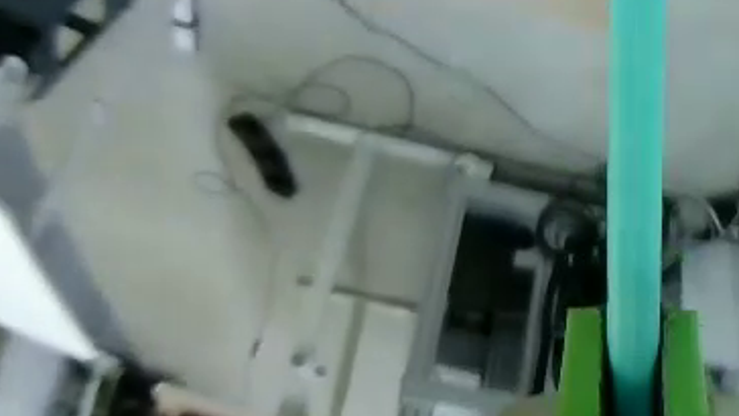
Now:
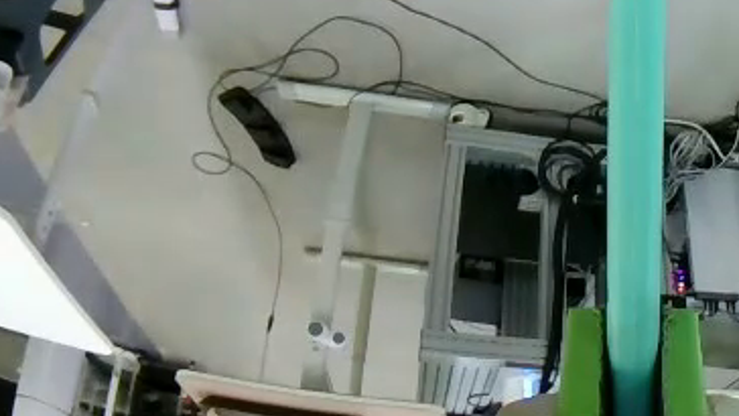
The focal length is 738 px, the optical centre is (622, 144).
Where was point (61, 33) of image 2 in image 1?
[79, 37]
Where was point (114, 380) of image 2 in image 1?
[93, 384]
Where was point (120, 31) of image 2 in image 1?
[137, 43]
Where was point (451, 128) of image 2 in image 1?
[454, 177]
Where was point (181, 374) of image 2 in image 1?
[160, 387]
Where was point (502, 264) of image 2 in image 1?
[491, 316]
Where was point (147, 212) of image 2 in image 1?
[144, 223]
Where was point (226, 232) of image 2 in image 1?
[221, 253]
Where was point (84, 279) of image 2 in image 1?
[75, 280]
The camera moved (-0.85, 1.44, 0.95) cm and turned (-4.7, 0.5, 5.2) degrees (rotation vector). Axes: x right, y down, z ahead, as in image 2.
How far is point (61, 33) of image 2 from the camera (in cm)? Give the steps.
Same point in image 1: (79, 37)
Lens distortion: too large to triangulate
Depth ≈ 152.3 cm
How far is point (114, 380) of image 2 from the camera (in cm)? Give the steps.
Same point in image 1: (93, 384)
Lens distortion: too large to triangulate
Depth ≈ 366.6 cm
